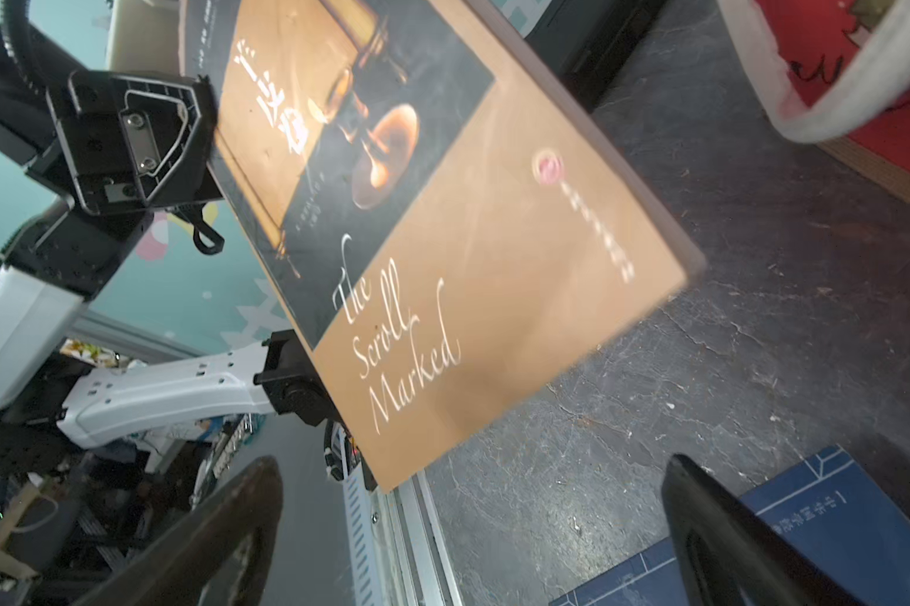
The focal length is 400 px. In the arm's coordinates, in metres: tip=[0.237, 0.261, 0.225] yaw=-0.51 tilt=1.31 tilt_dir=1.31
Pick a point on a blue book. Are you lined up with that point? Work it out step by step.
Blue book: at (822, 504)
Spot straight below the gripper: (744, 583)
Gap right in the image ≈ 0.050 m
Gap up in the image ≈ 0.021 m
Image right, in the arm's axes = (cos(yaw), sin(yaw)) = (cos(-0.51), sin(-0.51)) = (0.873, -0.488)
Image up, in the arm's axes = (-sin(yaw), cos(yaw)) = (0.488, 0.873)
Move = gap right × image right + gap up × image up = 0.050 × (0.873, -0.488) + 0.021 × (0.488, 0.873) = (0.054, -0.006) m
Target = tip + move = (0.237, 0.261) + (0.054, -0.006) = (0.291, 0.255) m
Length of the move = √(0.054² + (-0.006)²) = 0.054 m
Lined up (within 0.02 m)? 0.054 ≥ 0.02, so no
